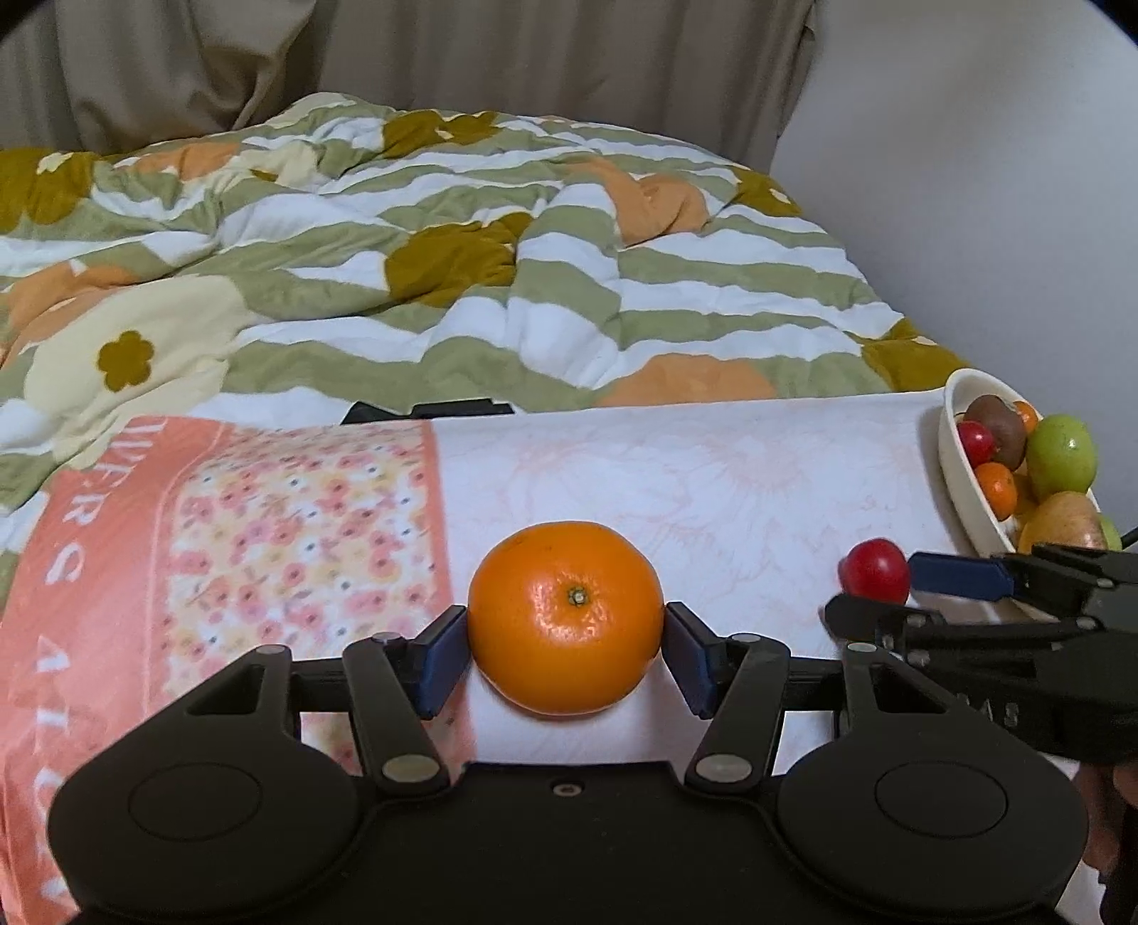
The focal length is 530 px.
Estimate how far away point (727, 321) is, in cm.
59.7
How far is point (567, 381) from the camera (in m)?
0.48
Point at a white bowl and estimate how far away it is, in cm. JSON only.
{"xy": [966, 386], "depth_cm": 28.0}
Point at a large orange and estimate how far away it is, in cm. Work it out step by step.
Location: (567, 602)
Opposite edges: (468, 618), (662, 618)
Apparent size = 662 - 468 = 194 px
Real size ≈ 5.2 cm
Distance = focal length · real size / apparent size = 530 · 5.2 / 194 = 14.2 cm
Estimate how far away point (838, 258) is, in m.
0.75
